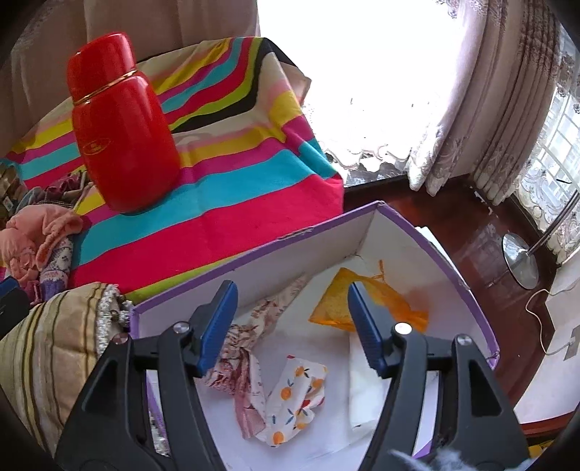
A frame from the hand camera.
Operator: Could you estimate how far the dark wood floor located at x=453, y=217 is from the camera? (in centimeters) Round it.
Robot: It's 112 cm away.
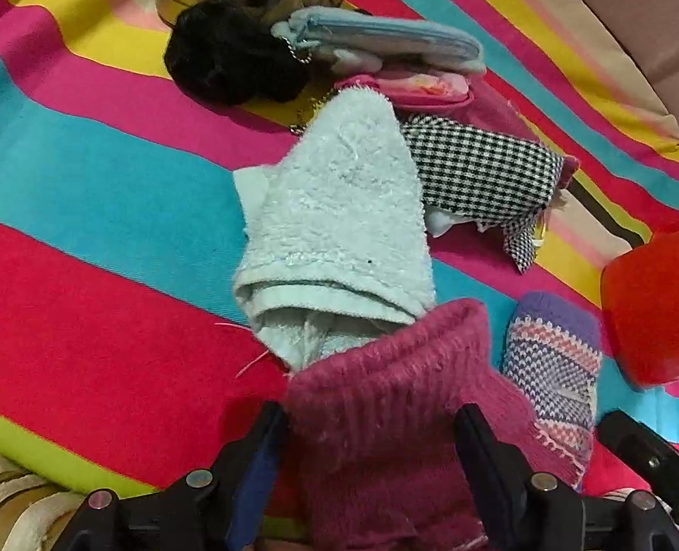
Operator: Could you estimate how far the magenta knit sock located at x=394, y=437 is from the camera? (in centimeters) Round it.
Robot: It's 10 cm away.
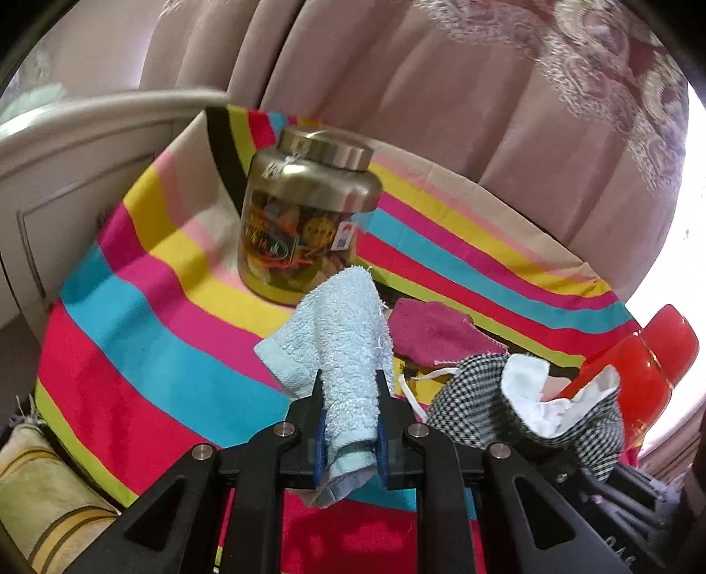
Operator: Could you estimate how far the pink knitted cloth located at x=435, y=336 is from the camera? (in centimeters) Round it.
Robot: It's 28 cm away.
